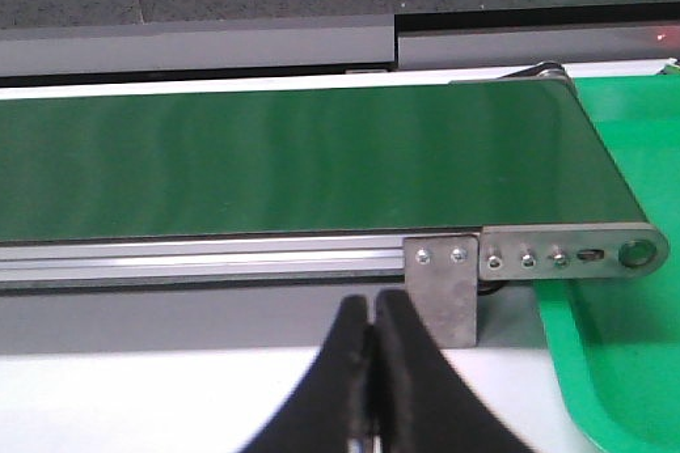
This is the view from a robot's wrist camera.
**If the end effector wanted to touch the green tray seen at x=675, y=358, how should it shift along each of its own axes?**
5.4 in right, 4.7 in down and 6.1 in forward

